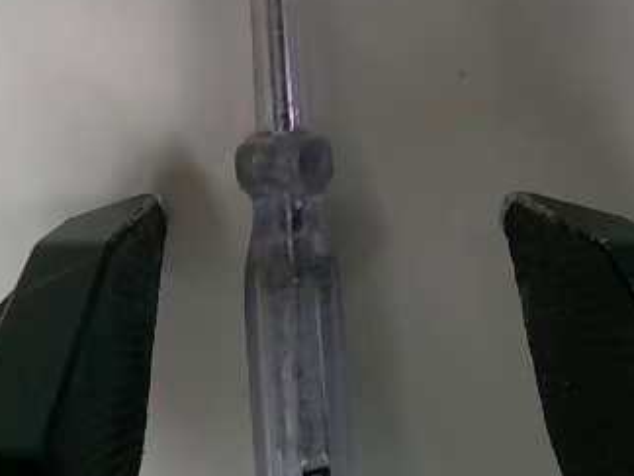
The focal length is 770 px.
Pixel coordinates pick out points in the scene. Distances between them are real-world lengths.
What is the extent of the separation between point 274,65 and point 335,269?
29 millimetres

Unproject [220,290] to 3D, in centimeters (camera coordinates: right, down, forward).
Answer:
(-1.3, 0.7, 10.5)

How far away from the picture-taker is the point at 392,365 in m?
0.111

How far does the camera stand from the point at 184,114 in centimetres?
10.3

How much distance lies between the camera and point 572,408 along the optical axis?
86mm

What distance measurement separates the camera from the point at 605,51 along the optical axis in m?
0.119

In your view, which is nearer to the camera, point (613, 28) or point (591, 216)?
point (591, 216)

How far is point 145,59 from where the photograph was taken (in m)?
0.102

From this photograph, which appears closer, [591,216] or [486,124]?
[591,216]

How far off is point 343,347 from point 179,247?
0.084ft

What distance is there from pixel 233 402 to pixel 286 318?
1.4 cm

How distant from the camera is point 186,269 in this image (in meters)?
0.104

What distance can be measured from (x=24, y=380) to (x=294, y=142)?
5.0 cm

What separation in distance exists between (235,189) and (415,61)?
32mm

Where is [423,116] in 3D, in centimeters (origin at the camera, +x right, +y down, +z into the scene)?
(1.5, -1.7, 11.1)

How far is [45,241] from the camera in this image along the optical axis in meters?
0.085

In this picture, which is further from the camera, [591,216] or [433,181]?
[433,181]

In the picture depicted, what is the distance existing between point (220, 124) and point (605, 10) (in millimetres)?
62

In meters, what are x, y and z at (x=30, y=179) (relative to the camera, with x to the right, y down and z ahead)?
(-0.038, -0.008, 0.100)

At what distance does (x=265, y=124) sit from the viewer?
10.4 cm

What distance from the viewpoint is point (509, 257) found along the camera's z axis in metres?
0.116
